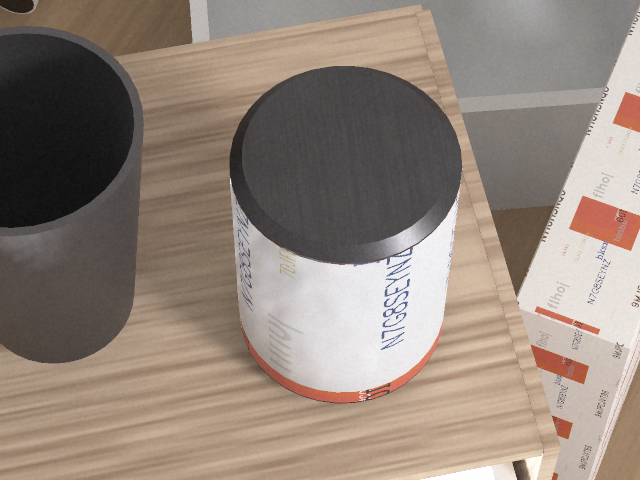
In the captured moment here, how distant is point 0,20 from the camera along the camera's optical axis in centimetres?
135.4

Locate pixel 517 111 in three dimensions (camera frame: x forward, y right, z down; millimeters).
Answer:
(1177, 120, -78)

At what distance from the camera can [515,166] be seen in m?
1.233

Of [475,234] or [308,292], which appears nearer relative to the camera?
[308,292]

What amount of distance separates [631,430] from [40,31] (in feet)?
2.176

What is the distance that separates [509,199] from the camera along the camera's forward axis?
49.92 inches

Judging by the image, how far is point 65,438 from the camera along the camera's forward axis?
68.1cm

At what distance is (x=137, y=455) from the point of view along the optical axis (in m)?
0.677

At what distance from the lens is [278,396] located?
68.9 centimetres

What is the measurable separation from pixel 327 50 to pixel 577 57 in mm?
600

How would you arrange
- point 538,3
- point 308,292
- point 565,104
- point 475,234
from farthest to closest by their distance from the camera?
point 538,3 > point 565,104 > point 475,234 > point 308,292

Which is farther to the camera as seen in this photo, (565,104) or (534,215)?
(534,215)

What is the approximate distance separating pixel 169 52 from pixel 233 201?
16.3 centimetres

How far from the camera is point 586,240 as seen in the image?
904 mm

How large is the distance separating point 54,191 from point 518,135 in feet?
1.807

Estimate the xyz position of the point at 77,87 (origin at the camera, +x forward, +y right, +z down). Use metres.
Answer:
(0.646, -0.081, -0.051)

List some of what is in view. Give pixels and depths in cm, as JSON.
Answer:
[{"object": "can", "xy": [343, 230], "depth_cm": 59.6}]

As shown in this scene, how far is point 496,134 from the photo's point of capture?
1198mm
